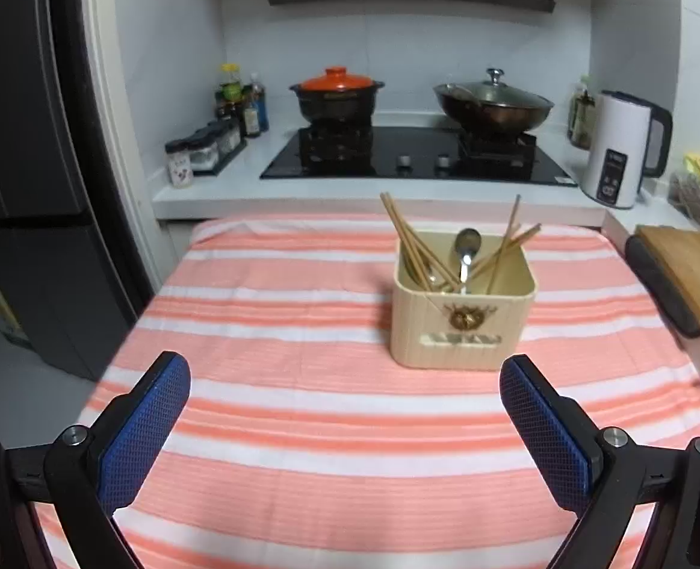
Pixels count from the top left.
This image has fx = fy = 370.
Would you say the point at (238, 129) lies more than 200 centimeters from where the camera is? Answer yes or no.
No
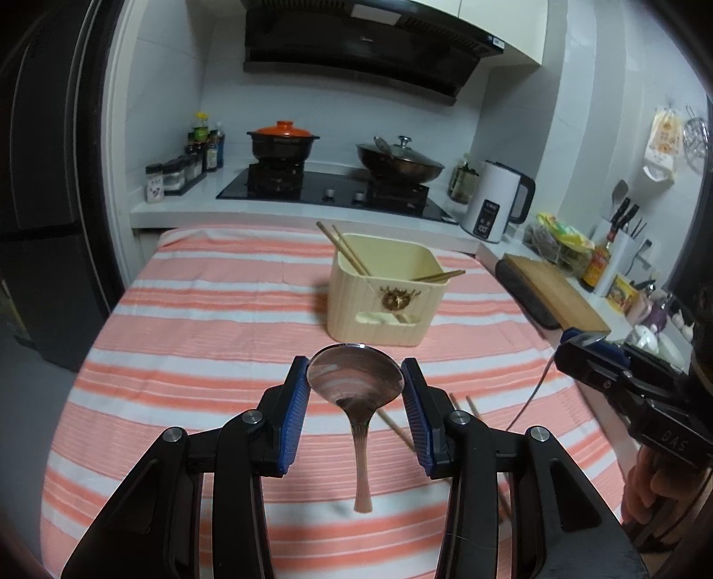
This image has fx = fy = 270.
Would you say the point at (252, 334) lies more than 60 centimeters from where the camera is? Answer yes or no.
No
